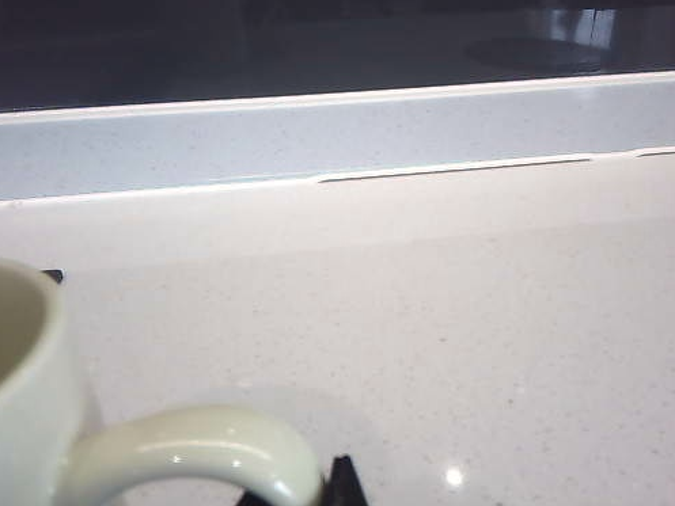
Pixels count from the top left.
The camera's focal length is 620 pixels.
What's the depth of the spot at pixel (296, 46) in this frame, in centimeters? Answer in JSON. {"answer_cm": 40.3}
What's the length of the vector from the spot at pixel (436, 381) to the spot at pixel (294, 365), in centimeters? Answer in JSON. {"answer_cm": 5.5}
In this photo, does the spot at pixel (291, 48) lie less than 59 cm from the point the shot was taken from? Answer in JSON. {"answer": true}
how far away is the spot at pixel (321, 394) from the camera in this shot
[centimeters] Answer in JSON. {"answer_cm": 22.4}
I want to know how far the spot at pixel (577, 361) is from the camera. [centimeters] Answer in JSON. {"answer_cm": 23.1}
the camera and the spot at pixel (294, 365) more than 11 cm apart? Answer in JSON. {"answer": true}
